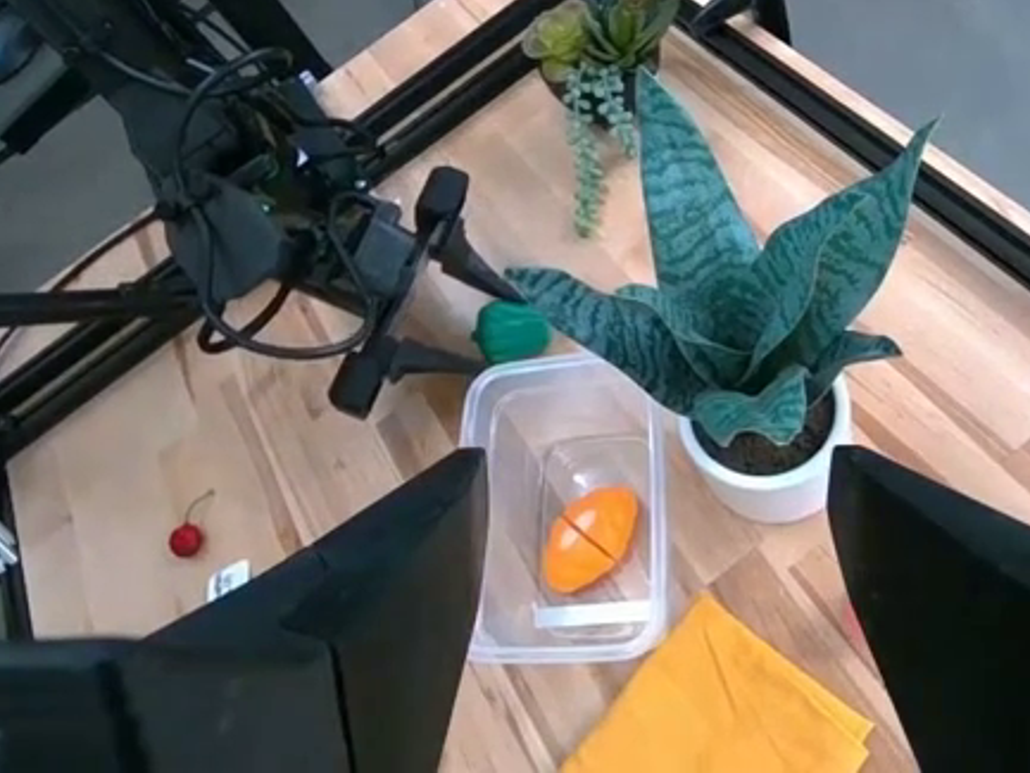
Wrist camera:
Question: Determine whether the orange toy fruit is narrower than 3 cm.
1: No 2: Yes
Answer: 1

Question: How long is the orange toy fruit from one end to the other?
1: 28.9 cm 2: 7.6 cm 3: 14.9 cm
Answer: 2

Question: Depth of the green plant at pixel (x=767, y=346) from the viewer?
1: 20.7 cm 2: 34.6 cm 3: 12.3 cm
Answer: 2

